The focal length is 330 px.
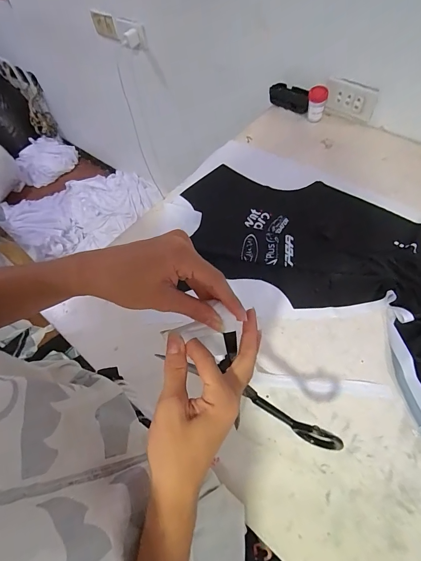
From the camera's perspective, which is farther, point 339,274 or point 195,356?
point 339,274

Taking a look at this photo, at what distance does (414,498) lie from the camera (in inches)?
15.96

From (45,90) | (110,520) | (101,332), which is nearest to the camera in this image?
(110,520)

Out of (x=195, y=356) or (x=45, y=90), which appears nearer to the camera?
(x=195, y=356)

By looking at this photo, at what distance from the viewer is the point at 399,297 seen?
54.2 centimetres

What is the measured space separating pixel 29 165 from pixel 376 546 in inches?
97.79

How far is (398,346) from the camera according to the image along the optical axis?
50.5 cm

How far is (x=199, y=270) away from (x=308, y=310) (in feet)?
1.12

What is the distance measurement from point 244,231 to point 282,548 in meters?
0.49

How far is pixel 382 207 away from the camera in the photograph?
26.17 inches

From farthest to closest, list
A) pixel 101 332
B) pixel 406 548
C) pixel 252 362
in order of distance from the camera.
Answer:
pixel 101 332 > pixel 406 548 > pixel 252 362

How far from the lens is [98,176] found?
6.817ft

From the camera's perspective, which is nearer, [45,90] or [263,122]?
[263,122]

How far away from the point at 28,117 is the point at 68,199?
767mm

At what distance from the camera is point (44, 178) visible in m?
2.15

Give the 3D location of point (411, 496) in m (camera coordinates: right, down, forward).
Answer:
(0.252, 0.270, 0.407)

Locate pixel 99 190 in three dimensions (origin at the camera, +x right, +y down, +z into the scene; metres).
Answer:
(-0.660, -0.535, 1.931)

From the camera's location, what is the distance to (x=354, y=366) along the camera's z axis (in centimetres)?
49.9

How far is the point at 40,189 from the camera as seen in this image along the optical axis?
6.953 feet

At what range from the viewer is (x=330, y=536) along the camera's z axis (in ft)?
1.29

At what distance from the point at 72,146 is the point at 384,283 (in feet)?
7.30

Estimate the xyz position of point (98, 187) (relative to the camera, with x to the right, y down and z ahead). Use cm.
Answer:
(-67.0, -55.6, 194.7)

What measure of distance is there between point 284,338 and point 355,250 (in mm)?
215
